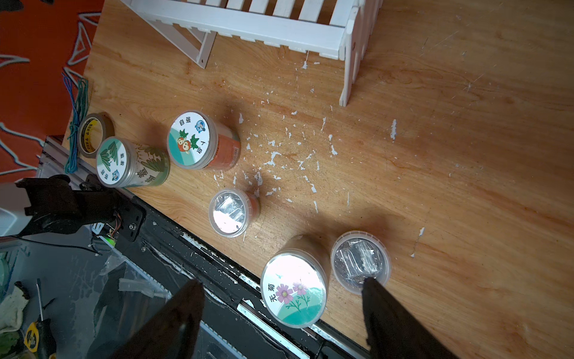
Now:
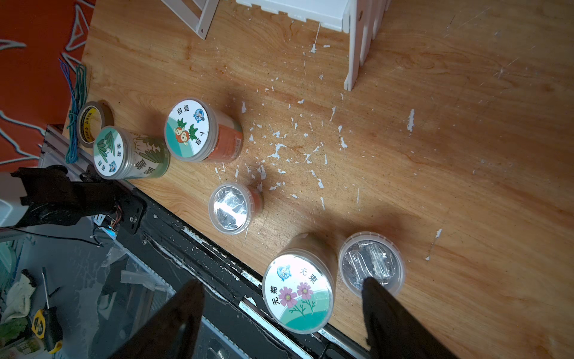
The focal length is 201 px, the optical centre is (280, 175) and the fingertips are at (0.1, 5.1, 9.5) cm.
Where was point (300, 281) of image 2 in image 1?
[295, 277]
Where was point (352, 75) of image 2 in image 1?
[347, 93]
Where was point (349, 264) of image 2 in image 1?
[340, 261]
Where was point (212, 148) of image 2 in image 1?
[212, 157]
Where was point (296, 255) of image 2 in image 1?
[291, 253]
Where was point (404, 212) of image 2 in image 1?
[390, 213]
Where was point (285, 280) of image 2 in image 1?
[282, 277]
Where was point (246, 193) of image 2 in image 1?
[244, 198]
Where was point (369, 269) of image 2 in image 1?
[358, 265]
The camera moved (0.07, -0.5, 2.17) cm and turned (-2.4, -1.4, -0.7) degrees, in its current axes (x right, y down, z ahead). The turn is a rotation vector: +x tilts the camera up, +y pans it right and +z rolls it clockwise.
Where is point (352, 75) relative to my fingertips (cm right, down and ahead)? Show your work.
In image 1: (347, 93)
Lens distortion: small
Corrected for the turn = (347, 93) rotated by (2.4, 1.4, 0.7) degrees = (355, 83)
Disparity in y = 83 - 75 = 8 px, too small to triangulate
Estimated depth ≈ 25.5 cm
Right of the camera ≈ 9.1 cm
Down from the camera ≈ -11.8 cm
From the fingertips = (right, down, depth) - fingertips = (9.1, -11.8, 25.5) - (0.1, 5.1, 9.5) = (9.0, -16.9, 16.0) cm
Between the fingers? no
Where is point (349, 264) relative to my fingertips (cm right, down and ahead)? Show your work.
In image 1: (340, 261)
Lens distortion: small
Corrected for the turn = (340, 261) rotated by (2.4, 1.4, 0.7) degrees = (343, 253)
Disparity in y = 253 - 264 = -11 px
Pixels from centre = 253 - 175 = 78 px
Depth = (focal length * move down - pixels from centre * move ahead) / disparity = (201 * (-0.5) - 78 * 2.17) / (-11) = (-100.5 - 169.26) / (-11) = -269.76 / (-11) = 24.5 cm
Right of the camera ≈ 8.3 cm
Down from the camera ≈ 10.1 cm
From the fingertips = (right, down, depth) - fingertips = (8.3, 10.1, 24.5) - (0.1, 5.1, 9.5) = (8.2, 5.0, 15.0) cm
Between the fingers? no
